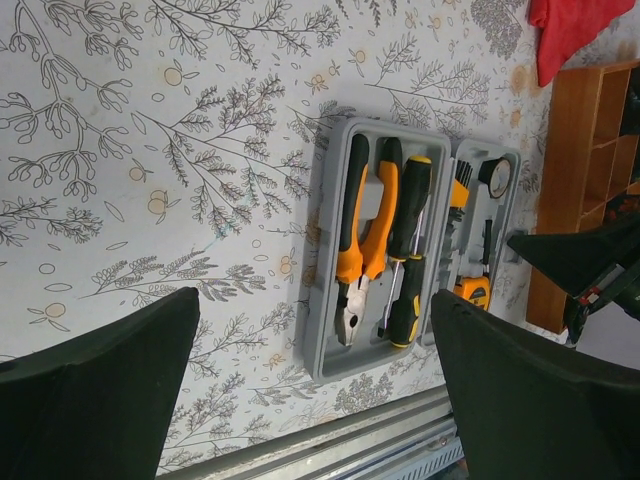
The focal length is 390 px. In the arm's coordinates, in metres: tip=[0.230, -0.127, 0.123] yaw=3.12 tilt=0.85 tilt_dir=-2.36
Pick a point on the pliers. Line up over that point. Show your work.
Pliers: at (361, 260)
Spot straight below the gripper: (198, 231)
Offset right in the picture ≈ 0.111 m
Offset up in the picture ≈ -0.036 m
Picture right, in the arm's axes = (cos(yaw), sin(yaw)) = (cos(3.12), sin(3.12)) = (-1.000, 0.022)
Picture up, in the arm's axes = (-sin(yaw), cos(yaw)) = (-0.022, -1.000)
Move = offset right × picture right + offset up × picture up = 0.111 × (-1.000, 0.022) + (-0.036) × (-0.022, -1.000) = (-0.110, 0.038) m
New position = tip + move = (0.230, -0.127) + (-0.110, 0.038) = (0.120, -0.089) m
Length of the move = √((-0.110)² + 0.038²) = 0.116 m
Already lined up (within 0.02 m)? 0.116 ≥ 0.02, so no
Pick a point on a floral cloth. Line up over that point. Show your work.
Floral cloth: at (165, 124)
Spot straight below the gripper: (198, 231)
Offset right in the picture ≈ -0.013 m
Offset up in the picture ≈ 0.062 m
Picture right, in the arm's axes = (cos(yaw), sin(yaw)) = (cos(3.12), sin(3.12)) = (-1.000, 0.022)
Picture up, in the arm's axes = (-sin(yaw), cos(yaw)) = (-0.022, -1.000)
Move = offset right × picture right + offset up × picture up = -0.013 × (-1.000, 0.022) + 0.062 × (-0.022, -1.000) = (0.012, -0.062) m
New position = tip + move = (0.230, -0.127) + (0.012, -0.062) = (0.242, -0.189) m
Length of the move = √(0.012² + (-0.062)²) = 0.063 m
Already lined up (within 0.02 m)? 0.063 ≥ 0.02, so no
